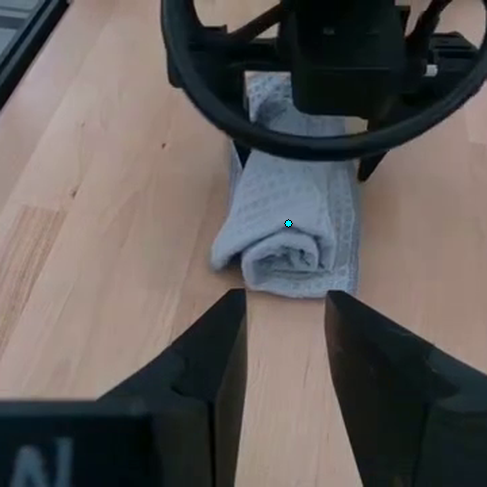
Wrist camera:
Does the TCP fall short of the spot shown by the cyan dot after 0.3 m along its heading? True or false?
false
